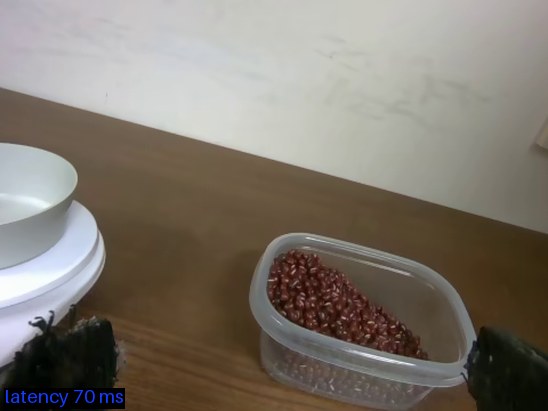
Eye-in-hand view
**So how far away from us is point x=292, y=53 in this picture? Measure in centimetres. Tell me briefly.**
Estimated at 55.1 centimetres.

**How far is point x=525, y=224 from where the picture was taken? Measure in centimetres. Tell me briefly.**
Looks like 61.7 centimetres.

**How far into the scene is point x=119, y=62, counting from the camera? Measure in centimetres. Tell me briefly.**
It's 59.8 centimetres away.

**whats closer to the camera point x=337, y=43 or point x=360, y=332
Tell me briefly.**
Closer: point x=360, y=332

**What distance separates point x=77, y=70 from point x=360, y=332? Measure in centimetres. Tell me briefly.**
Straight line: 60.3 centimetres.

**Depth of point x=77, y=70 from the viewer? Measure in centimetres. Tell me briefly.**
It's roughly 61.3 centimetres from the lens.

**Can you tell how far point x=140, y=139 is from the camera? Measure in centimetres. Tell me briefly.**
The camera is 58.8 centimetres from point x=140, y=139.

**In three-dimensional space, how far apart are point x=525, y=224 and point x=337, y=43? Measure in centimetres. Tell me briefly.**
Approximately 44.8 centimetres.

